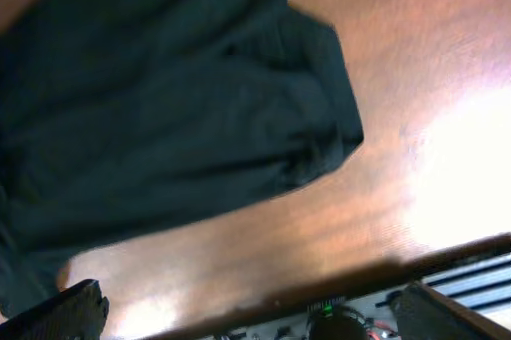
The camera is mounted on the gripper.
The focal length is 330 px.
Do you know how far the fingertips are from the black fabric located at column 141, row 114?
Distance is 11 in.
